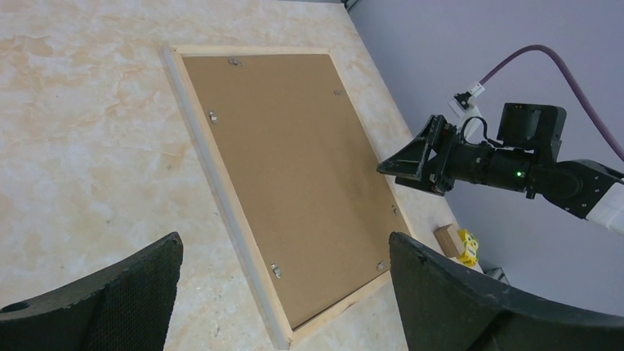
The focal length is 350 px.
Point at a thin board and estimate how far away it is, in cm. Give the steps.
Pixel: (312, 191)
Endpoints: (250, 55), (355, 290)
Size in pixels = sqrt((355 - 250)^2 + (290 - 55)^2) = 257 px
True size ≈ 41.6 cm
Depth = focal length * true size / size in pixels = 350 * 41.6 / 257 = 56.7 cm
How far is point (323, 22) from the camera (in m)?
0.75
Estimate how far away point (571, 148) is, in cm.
64.7
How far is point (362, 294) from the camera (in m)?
0.54
